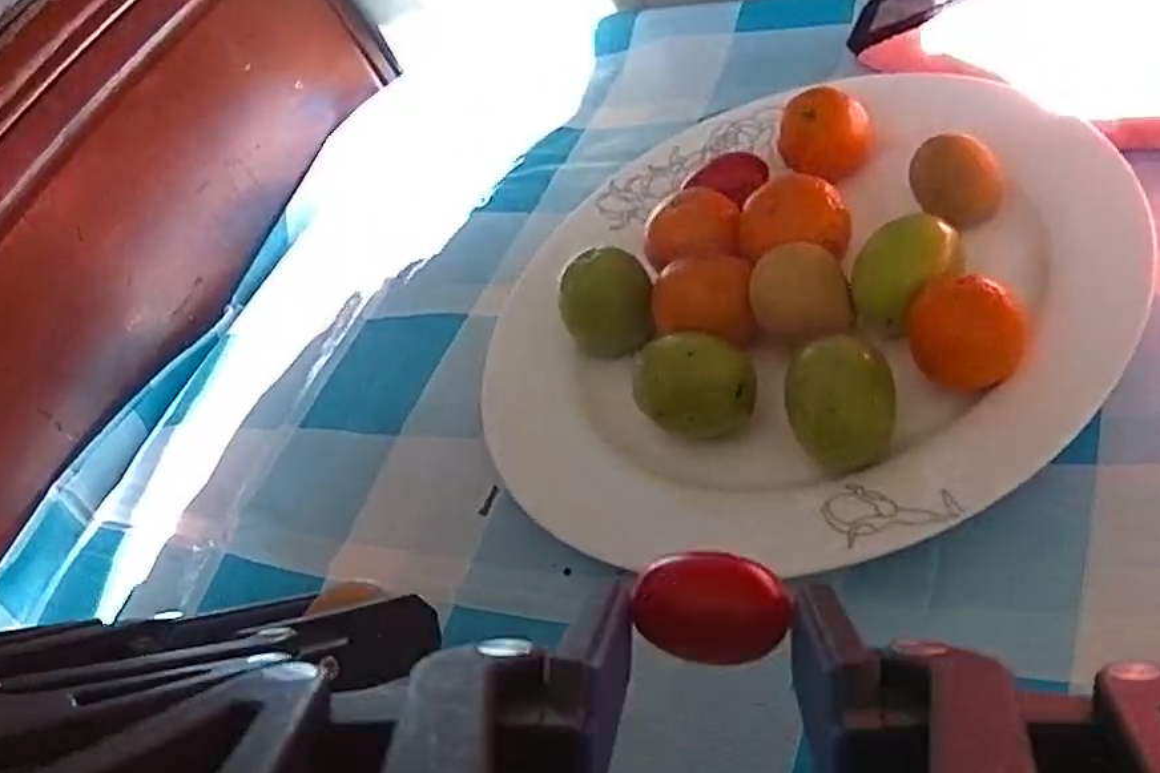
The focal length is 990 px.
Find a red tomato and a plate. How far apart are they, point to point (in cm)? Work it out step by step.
Red tomato: pixel (715, 608), depth ≈ 12.9 cm
Plate: pixel (633, 495), depth ≈ 25.9 cm
Offset in the image plane ≈ 2.0 cm
Depth offset = 25.9 - 12.9 = 13.0 cm
Distance = sqrt(offset in the image plane^2 + depth offset^2) = sqrt(2.0^2 + 13.0^2) = 13.2 cm
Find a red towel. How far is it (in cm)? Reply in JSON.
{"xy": [1135, 20], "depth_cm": 29.7}
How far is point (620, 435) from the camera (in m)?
0.281
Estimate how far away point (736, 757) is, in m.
0.210
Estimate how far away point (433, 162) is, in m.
0.460
